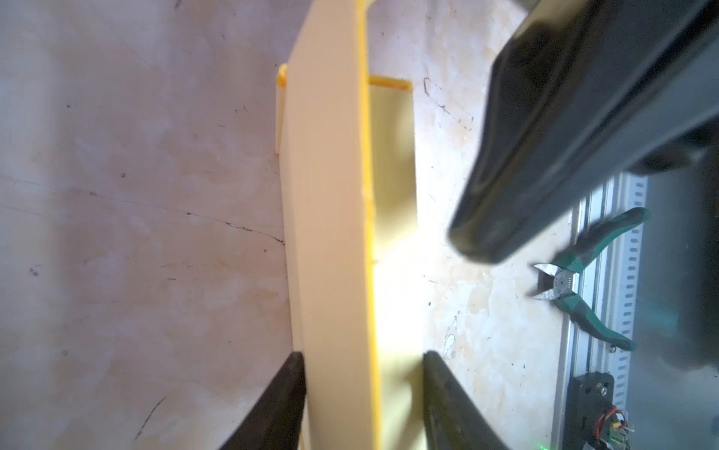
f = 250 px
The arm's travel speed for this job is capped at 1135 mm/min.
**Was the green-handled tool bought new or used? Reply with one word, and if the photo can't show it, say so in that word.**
Unknown

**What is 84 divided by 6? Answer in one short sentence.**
84 divided by 6 is 14.

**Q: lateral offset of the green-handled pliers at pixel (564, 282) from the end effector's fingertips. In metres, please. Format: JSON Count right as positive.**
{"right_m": 0.203}

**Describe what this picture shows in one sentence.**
A close-up view from a gripper shows a pale, yellow-edged object between dark fingers over a marbled surface, with green-handled pliers by a metal rail to the right.

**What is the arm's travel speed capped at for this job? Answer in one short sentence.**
The travel speed is capped at 1135 mm/min.

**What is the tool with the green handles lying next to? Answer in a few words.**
A metal rail with holes

